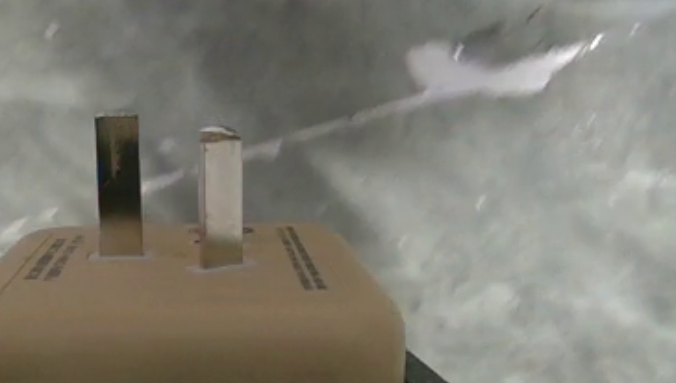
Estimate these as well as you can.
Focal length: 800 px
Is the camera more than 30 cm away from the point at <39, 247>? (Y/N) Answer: N
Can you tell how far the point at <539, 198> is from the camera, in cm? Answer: 17.8
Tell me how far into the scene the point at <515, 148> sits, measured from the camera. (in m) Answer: 0.172
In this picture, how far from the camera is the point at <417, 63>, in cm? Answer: 16.5
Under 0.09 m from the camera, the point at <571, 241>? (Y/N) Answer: N
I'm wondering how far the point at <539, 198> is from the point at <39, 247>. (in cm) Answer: 10.7
